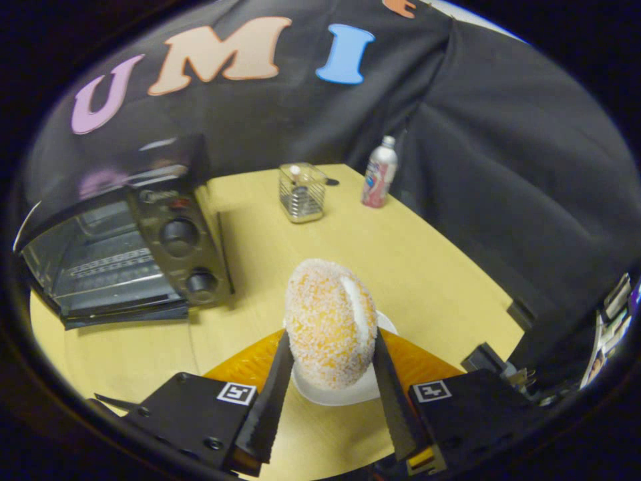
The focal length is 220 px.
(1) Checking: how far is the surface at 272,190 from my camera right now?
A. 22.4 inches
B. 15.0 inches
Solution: A
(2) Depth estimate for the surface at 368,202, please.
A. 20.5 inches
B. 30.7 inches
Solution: A
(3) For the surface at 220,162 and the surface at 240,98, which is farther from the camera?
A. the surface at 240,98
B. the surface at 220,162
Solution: B
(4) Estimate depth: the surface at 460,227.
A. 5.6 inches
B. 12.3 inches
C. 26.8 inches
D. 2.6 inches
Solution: C
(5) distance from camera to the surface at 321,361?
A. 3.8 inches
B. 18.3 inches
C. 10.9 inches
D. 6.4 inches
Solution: A
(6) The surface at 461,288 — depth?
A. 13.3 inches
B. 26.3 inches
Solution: A
